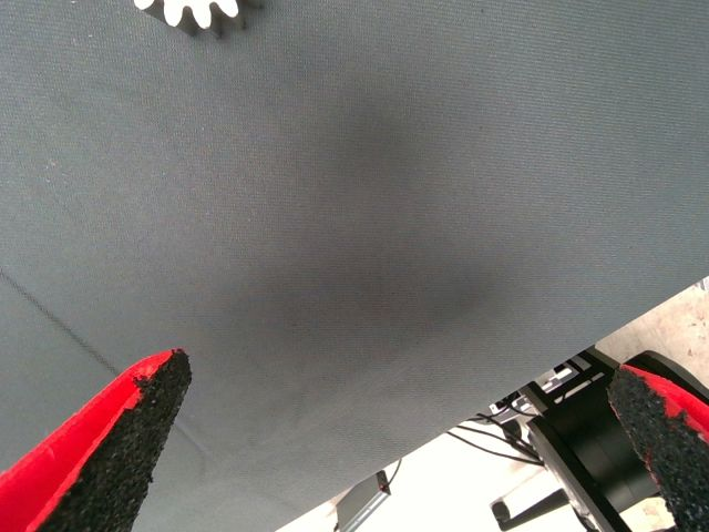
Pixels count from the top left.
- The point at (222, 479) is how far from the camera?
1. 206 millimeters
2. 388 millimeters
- 1
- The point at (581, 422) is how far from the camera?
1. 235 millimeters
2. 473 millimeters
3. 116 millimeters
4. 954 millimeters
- 2
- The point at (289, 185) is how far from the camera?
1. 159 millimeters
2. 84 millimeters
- 1
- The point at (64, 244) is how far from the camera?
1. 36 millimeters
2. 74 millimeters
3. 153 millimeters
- 3
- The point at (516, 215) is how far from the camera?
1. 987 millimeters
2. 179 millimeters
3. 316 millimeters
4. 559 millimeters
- 2
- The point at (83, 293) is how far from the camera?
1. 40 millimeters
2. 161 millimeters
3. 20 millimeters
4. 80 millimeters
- 2
